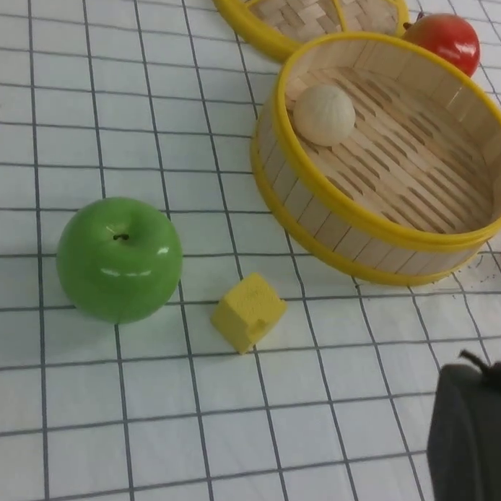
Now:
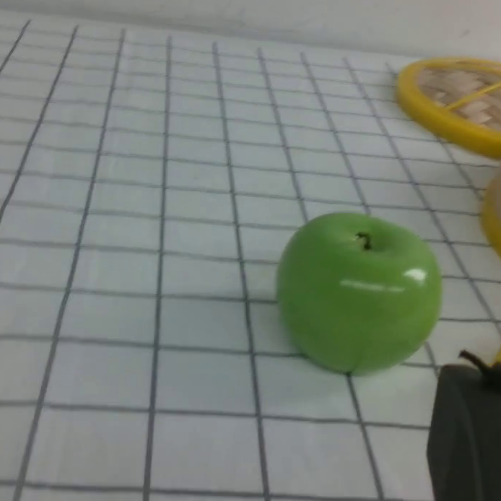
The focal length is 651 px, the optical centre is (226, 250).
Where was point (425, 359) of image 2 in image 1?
[177, 297]
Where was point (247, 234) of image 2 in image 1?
[45, 178]
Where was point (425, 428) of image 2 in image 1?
[165, 358]
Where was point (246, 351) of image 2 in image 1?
[36, 308]
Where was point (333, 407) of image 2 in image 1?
[100, 350]
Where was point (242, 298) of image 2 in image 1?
[36, 253]
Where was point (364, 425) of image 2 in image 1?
[122, 362]
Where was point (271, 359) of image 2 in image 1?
[57, 313]
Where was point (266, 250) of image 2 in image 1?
[61, 195]
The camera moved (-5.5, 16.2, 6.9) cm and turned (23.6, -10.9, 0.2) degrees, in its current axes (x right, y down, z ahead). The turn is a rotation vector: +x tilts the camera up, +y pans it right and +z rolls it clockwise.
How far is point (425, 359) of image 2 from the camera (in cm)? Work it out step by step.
In image 1: (177, 297)
Lens distortion: small
Corrected for the turn = (177, 297) rotated by (-23.6, 10.9, -0.2) degrees = (306, 594)
Parallax in y = 594 - 359 = 235 px
Pixels from centre = 594 - 250 = 344 px
Depth = (focal length × move down - pixels from centre × move ahead) / parallax = (651 × 16.2 - 344 × 6.9) / 235 = (10546.2 - 2373.6) / 235 = 8172.6 / 235 = 34.8 cm
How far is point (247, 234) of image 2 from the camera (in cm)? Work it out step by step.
In image 1: (45, 178)
Lens distortion: small
Corrected for the turn = (45, 178) rotated by (-23.6, 10.9, -0.2) degrees = (171, 452)
Parallax in y = 452 - 234 = 218 px
Pixels from centre = 452 - 250 = 202 px
Depth = (focal length × move down - pixels from centre × move ahead) / parallax = (651 × 16.2 - 202 × 6.9) / 218 = (10546.2 - 1393.8) / 218 = 9152.4 / 218 = 42.0 cm
